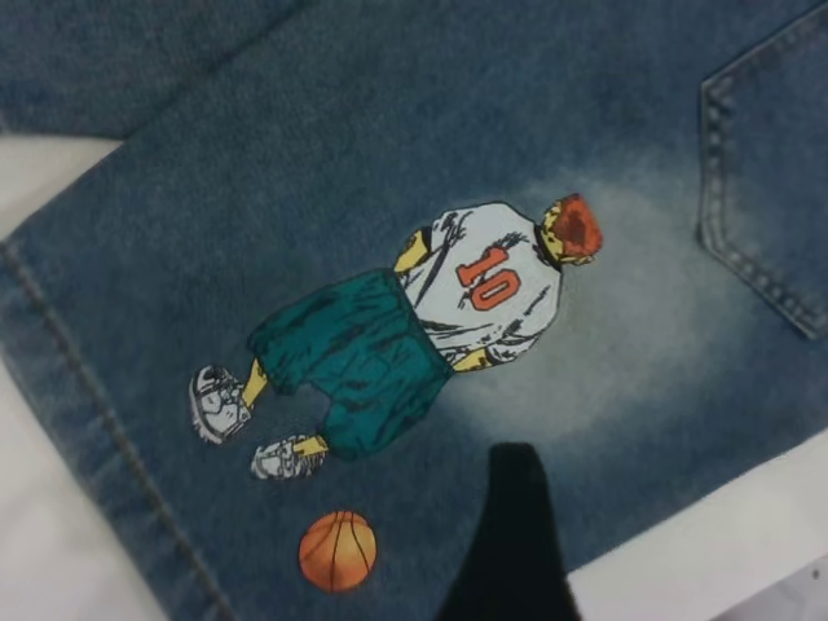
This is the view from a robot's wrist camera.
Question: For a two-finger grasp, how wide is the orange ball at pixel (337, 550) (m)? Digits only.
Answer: 0.026

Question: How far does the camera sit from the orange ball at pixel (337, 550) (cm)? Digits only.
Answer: 26.4

